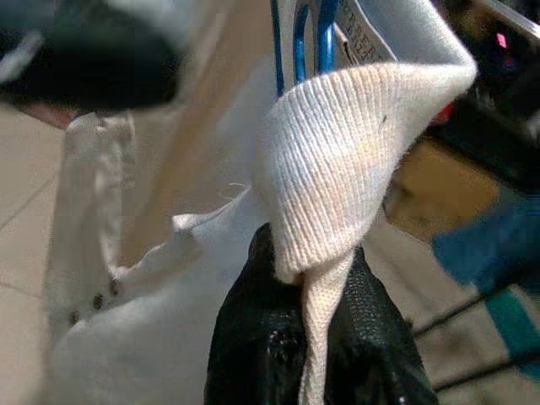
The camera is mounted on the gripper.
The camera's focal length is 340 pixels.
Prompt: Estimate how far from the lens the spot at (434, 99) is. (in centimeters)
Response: roughly 6.1 cm

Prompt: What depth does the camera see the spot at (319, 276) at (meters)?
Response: roughly 0.057 m

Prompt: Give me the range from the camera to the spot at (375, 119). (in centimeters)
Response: roughly 5.6 cm

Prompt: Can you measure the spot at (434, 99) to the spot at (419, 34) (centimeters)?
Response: roughly 1.7 cm

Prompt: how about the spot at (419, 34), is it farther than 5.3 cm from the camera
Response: yep

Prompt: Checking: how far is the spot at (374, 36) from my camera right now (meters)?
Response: roughly 0.075 m

